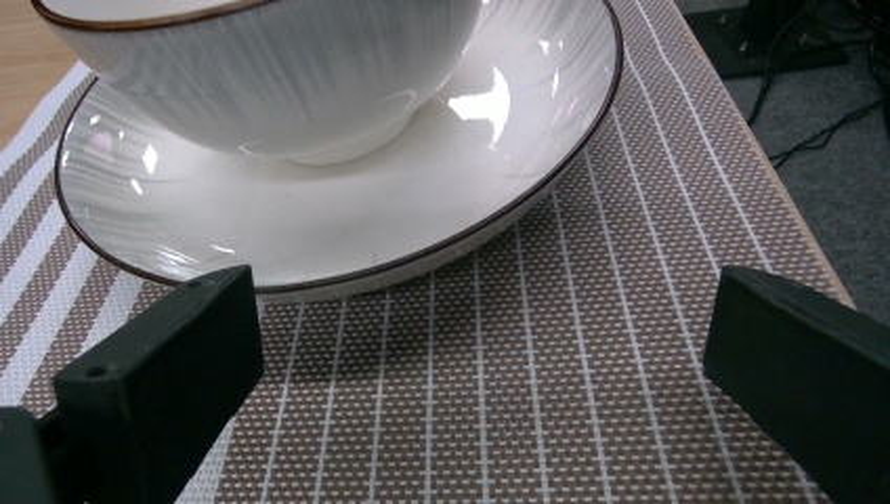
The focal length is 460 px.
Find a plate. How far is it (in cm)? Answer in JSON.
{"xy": [315, 225], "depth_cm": 14.4}
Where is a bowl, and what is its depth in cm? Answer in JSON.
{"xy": [261, 72], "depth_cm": 9.2}
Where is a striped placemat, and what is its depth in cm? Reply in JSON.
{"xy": [525, 400], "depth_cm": 10.9}
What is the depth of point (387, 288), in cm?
13.3
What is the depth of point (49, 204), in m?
0.179
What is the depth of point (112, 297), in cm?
14.7
